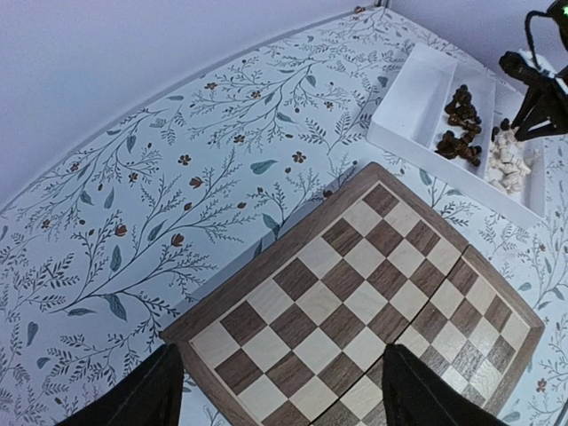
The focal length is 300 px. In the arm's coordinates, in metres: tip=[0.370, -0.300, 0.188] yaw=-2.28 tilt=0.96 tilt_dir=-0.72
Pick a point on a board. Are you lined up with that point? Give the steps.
Board: at (285, 343)
Spot straight below the gripper: (280, 363)
Gap right in the picture ~ 0.004 m
Gap up in the picture ~ 0.018 m
Picture right, in the arm's axes = (cos(yaw), sin(yaw)) = (cos(-2.28), sin(-2.28)) = (-0.651, -0.759)
Picture up, in the arm's axes = (-sin(yaw), cos(yaw)) = (0.759, -0.651)
Move = gap right * picture right + gap up * picture up = 0.004 * (-0.651, -0.759) + 0.018 * (0.759, -0.651) = (0.011, -0.015) m
Goal = tip + move = (0.370, -0.300) + (0.011, -0.015) = (0.381, -0.315) m
Distance to move = sqrt(0.011**2 + (-0.015)**2) = 0.019 m
Lined up (within 0.02 m)? 0.019 < 0.02, so yes
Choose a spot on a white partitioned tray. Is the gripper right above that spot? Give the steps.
White partitioned tray: at (409, 124)
Spot straight below the gripper: (280, 363)
Gap right in the picture ~ 0.182 m
Gap up in the picture ~ 0.295 m
Picture right, in the arm's axes = (cos(yaw), sin(yaw)) = (cos(-2.28), sin(-2.28)) = (-0.651, -0.759)
Picture up, in the arm's axes = (-sin(yaw), cos(yaw)) = (0.759, -0.651)
Move = gap right * picture right + gap up * picture up = 0.182 * (-0.651, -0.759) + 0.295 * (0.759, -0.651) = (0.105, -0.330) m
Goal = tip + move = (0.370, -0.300) + (0.105, -0.330) = (0.475, -0.630) m
Distance to move = sqrt(0.105**2 + (-0.330)**2) = 0.346 m
Lined up (within 0.02 m)? 0.346 >= 0.02, so no
